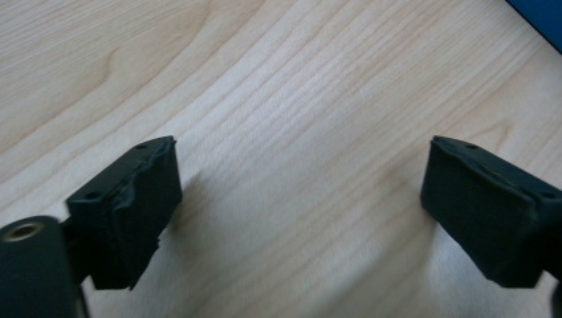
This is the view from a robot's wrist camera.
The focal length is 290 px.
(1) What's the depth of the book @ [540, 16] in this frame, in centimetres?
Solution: Estimated at 12.7 centimetres.
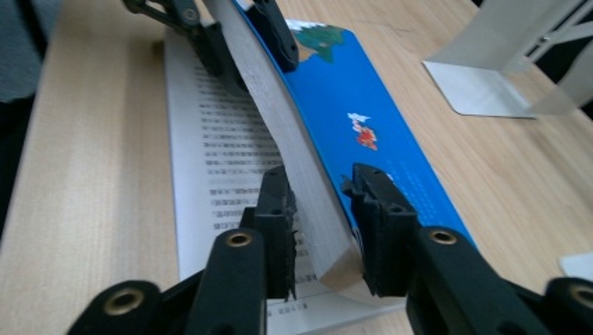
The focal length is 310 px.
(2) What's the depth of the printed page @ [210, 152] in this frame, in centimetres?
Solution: Estimated at 20.1 centimetres.
